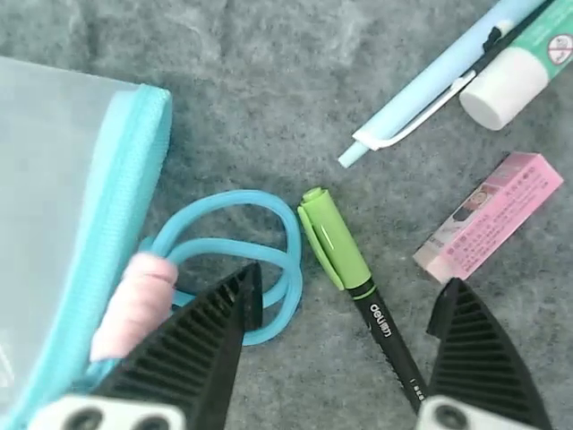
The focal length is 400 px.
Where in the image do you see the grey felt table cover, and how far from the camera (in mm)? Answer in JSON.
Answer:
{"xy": [269, 53], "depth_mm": 146}

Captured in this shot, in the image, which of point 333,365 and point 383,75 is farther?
point 333,365

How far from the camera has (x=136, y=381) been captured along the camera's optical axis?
3.23 inches

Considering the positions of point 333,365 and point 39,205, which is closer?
point 39,205

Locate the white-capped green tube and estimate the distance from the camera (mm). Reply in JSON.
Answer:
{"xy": [519, 62], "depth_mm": 136}

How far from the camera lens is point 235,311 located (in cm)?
10.9

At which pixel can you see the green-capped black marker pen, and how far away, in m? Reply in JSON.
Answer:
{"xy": [344, 261], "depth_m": 0.152}

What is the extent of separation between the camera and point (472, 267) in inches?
5.96

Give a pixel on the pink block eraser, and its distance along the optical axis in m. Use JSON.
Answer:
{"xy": [488, 216], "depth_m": 0.148}

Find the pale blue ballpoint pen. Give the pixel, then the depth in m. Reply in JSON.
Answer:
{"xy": [430, 98], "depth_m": 0.146}

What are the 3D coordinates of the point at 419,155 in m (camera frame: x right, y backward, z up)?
(0.048, -0.157, 0.023)

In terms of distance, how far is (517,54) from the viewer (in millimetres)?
136

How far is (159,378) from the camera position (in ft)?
0.274

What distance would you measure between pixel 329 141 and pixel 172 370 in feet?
0.324

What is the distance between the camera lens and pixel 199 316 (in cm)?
10.2

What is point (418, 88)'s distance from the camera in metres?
0.145

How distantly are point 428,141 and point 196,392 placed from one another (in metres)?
0.121

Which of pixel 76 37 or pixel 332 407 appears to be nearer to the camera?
pixel 76 37

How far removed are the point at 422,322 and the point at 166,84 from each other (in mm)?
137

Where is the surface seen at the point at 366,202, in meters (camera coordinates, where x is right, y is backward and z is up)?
(0.028, -0.158, 0.005)

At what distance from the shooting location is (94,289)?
0.119 m

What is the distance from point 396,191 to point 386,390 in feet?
0.281
